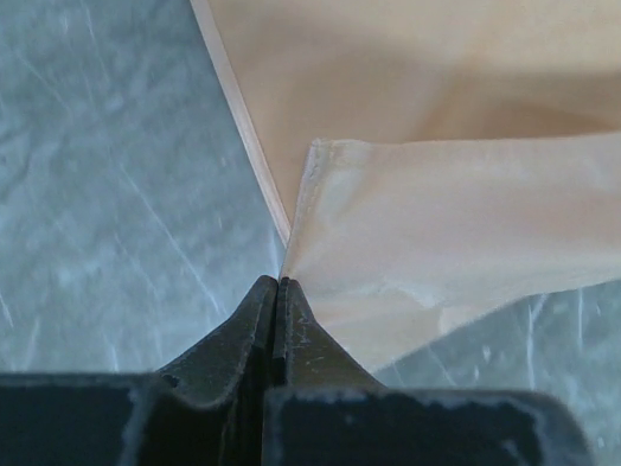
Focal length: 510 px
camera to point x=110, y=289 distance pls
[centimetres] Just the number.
26.2

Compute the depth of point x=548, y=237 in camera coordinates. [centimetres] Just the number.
26.9

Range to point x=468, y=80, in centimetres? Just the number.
25.1

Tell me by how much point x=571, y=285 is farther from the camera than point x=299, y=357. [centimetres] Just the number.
19.8

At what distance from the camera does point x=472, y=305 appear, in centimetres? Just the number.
28.3

